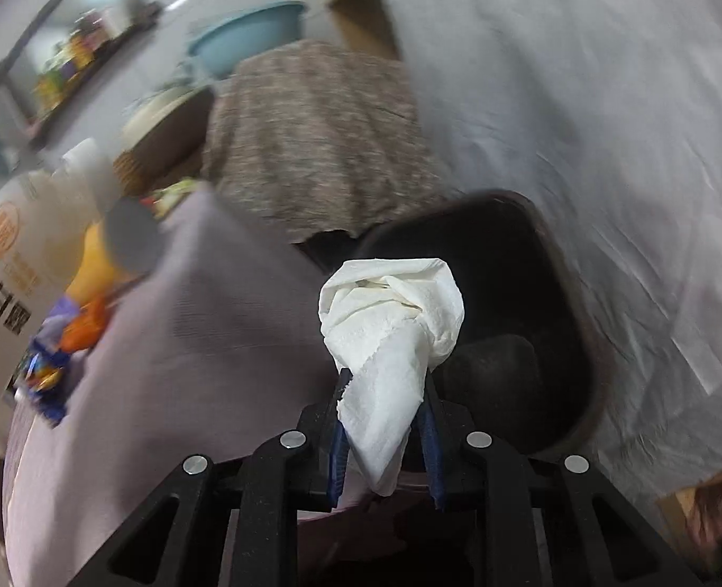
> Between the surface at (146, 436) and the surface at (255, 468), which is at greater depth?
the surface at (146, 436)
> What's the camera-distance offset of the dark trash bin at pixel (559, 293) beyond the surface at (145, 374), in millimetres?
109 mm
